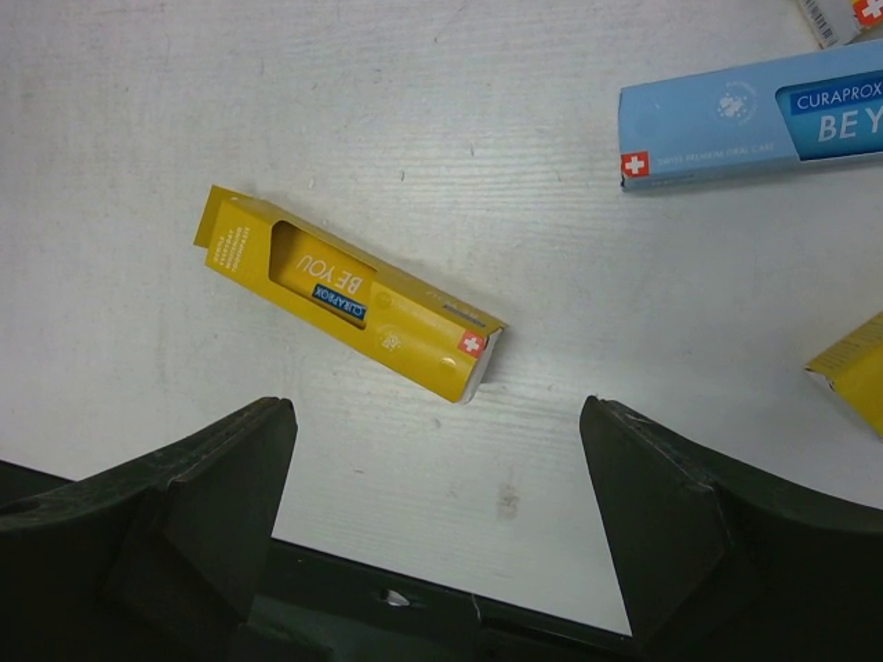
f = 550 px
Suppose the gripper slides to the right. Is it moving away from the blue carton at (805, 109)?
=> no
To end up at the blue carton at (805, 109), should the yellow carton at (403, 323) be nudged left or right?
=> right
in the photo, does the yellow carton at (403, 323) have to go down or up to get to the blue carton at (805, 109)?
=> up
